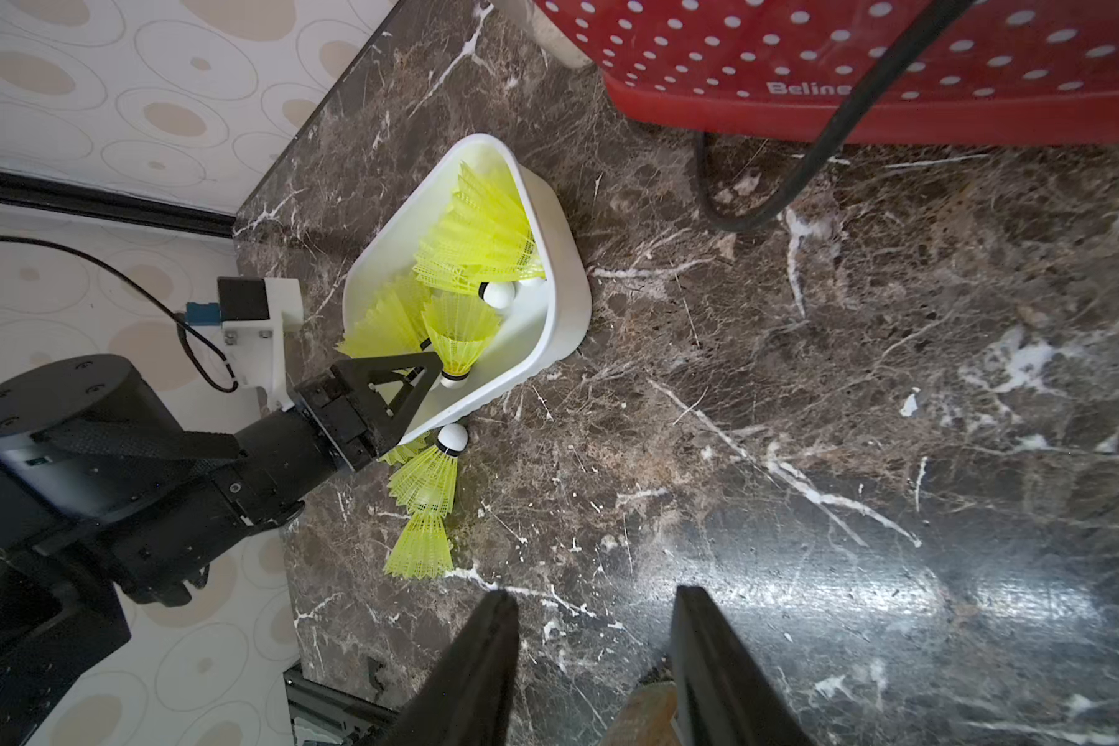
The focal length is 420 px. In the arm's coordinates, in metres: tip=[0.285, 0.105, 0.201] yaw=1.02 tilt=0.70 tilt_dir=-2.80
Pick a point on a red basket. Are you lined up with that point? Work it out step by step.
Red basket: pixel (1039, 71)
Going straight down, the gripper lands at: (770, 447)
Error right in the image ~ 0.097 m
Error up in the image ~ 0.148 m
Image right, in the arm's axes = (cos(yaw), sin(yaw)) = (cos(1.02), sin(1.02)) = (0.523, 0.852)
Image up, in the arm's axes = (-sin(yaw), cos(yaw)) = (-0.852, 0.523)
Move = error right * image right + error up * image up = 0.097 * (0.523, 0.852) + 0.148 * (-0.852, 0.523) = (-0.075, 0.160) m
Goal = tip + move = (0.285, 0.105) + (-0.075, 0.160) = (0.210, 0.265) m
Length of the move = sqrt((-0.075)**2 + 0.160**2) = 0.177 m
Lined up (within 0.02 m)? 0.177 >= 0.02, so no
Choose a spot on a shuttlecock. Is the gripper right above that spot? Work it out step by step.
Shuttlecock: pixel (462, 322)
Going straight down, the gripper lands at: (770, 447)
Error right in the image ~ -0.248 m
Error up in the image ~ 0.077 m
Image right, in the arm's axes = (cos(yaw), sin(yaw)) = (cos(1.02), sin(1.02)) = (0.523, 0.852)
Image up, in the arm's axes = (-sin(yaw), cos(yaw)) = (-0.852, 0.523)
Move = error right * image right + error up * image up = -0.248 * (0.523, 0.852) + 0.077 * (-0.852, 0.523) = (-0.195, -0.171) m
Goal = tip + move = (0.285, 0.105) + (-0.195, -0.171) = (0.090, -0.066) m
Length of the move = sqrt((-0.195)**2 + (-0.171)**2) = 0.259 m
Lined up (within 0.02 m)? 0.259 >= 0.02, so no
